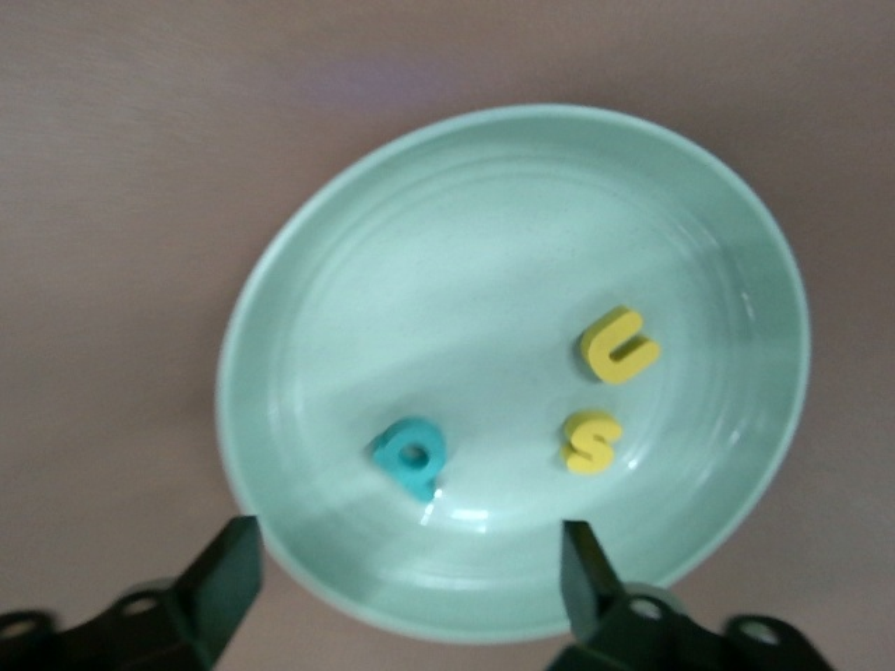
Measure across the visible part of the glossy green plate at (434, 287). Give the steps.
Real size ≈ 19.1 cm
Opposite edges: (237, 493), (786, 249)
Size in pixels = √((786 − 237)² + (493 − 249)²) = 601 px
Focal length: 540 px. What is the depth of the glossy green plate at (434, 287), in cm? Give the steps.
Distance from the camera = focal length × real size / size in pixels = 540 × 19.1 / 601 = 17.2 cm
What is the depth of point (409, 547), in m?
0.219
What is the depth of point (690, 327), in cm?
19.5
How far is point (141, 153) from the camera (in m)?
0.162
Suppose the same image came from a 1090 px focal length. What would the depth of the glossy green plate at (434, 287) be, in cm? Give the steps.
Distance from the camera = focal length × real size / size in pixels = 1090 × 19.1 / 601 = 34.6 cm
